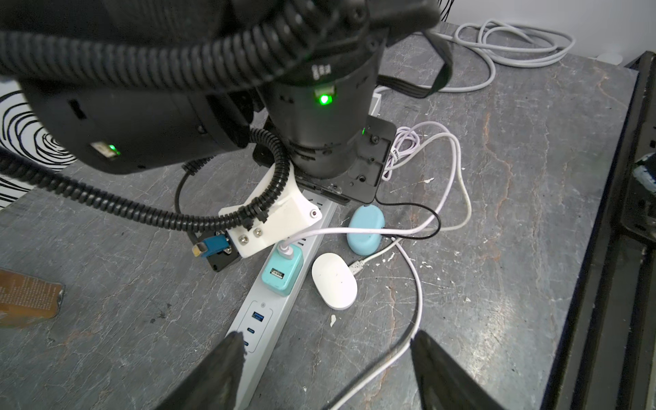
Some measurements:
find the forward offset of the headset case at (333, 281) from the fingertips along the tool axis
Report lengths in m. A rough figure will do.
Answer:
0.12
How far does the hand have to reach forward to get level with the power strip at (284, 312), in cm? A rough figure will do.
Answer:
11
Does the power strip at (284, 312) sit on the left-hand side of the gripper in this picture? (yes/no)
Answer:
Yes
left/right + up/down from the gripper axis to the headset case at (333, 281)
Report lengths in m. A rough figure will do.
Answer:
right by 0.01 and down by 0.09
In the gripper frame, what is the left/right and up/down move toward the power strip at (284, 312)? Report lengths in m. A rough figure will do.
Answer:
left by 0.04 and down by 0.11
